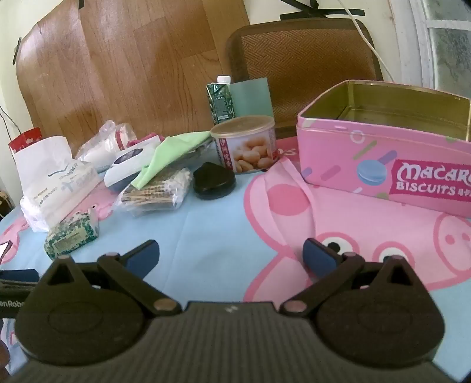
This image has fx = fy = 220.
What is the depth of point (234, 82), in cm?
45.0
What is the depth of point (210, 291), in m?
0.131
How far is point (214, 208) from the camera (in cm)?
20.9
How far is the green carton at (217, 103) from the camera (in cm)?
43.1
